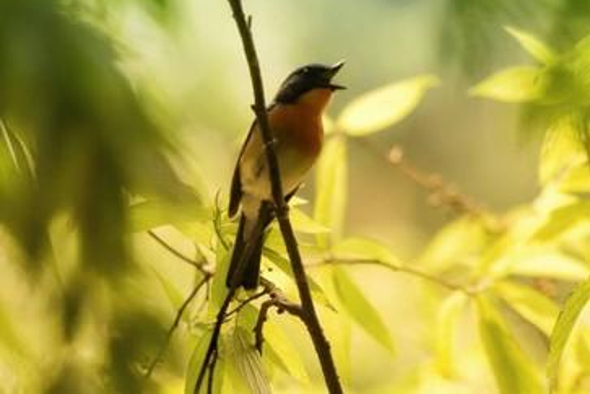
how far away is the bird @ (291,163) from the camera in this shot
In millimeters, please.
1268 mm
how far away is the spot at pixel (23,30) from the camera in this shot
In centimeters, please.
77.8 cm
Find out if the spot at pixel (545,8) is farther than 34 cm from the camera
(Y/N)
Y
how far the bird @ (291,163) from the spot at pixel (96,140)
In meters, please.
0.470 m
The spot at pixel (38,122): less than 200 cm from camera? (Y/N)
Y
